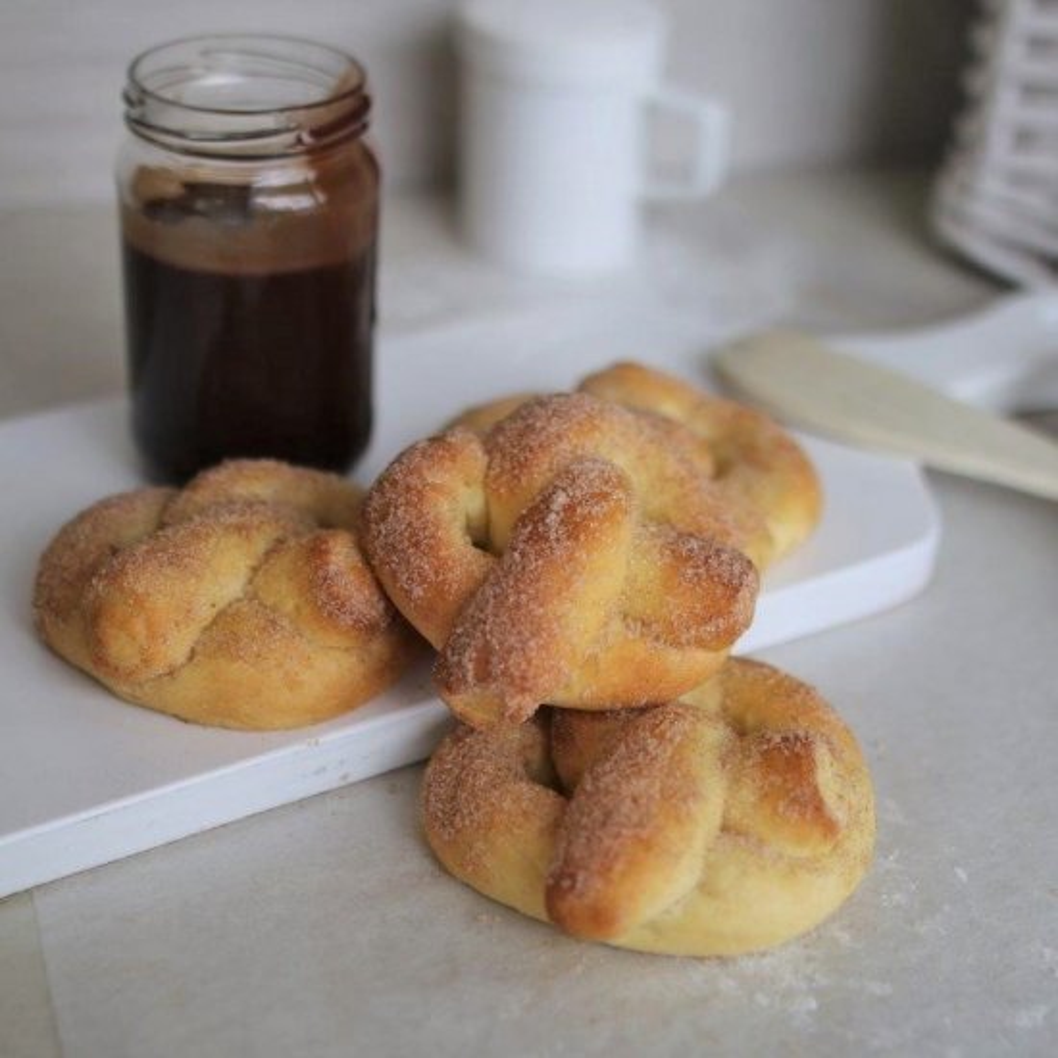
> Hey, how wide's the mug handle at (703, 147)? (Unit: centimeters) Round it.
About 3 cm.
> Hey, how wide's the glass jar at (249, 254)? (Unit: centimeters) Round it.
About 7 cm.
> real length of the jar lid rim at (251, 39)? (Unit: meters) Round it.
Looks like 0.07 m.
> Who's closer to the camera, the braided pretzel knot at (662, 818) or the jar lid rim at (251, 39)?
The braided pretzel knot is nearer.
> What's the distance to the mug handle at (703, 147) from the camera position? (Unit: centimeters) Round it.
That's 88 cm.
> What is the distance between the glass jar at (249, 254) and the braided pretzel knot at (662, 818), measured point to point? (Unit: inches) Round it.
The distance is about 8 in.
